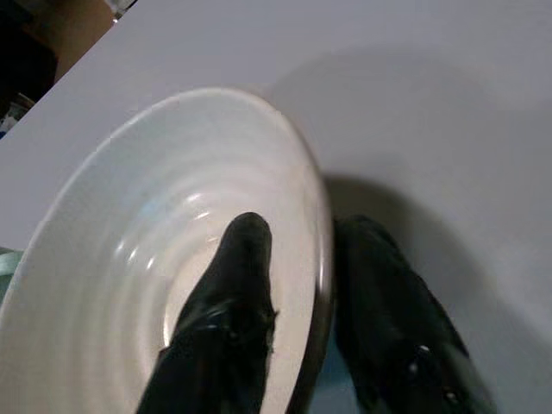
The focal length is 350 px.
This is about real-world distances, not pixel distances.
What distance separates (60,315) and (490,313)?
0.17 meters

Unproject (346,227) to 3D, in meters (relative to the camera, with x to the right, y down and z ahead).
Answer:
(0.017, 0.006, 0.083)

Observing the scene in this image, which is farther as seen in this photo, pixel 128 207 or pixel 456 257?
pixel 128 207

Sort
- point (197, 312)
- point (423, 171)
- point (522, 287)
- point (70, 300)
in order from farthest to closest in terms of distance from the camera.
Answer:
point (70, 300), point (423, 171), point (522, 287), point (197, 312)

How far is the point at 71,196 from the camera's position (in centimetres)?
16.5

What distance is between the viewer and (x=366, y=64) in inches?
6.44

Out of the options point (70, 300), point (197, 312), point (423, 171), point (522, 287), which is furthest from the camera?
point (70, 300)

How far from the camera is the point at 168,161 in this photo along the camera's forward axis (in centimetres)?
15.7

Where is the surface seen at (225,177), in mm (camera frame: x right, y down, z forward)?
(-21, -11, 149)

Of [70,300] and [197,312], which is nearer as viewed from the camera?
[197,312]

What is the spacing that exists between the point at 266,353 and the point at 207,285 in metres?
0.02

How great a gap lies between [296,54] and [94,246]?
14.6 cm

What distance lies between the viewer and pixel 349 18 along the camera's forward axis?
18.4 cm

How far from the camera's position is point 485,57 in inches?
5.19

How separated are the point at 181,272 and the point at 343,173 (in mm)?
87

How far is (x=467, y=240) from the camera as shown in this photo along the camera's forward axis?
113 mm

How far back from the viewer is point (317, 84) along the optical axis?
6.95 inches

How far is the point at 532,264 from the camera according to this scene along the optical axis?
10.0 centimetres

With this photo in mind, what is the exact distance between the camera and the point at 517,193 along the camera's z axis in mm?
109

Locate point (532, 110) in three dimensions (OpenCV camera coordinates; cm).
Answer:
(8.5, -3.0, 11.6)

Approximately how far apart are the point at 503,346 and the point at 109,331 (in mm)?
155

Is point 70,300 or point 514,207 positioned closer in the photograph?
point 514,207

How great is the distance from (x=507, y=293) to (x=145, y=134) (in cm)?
14.6
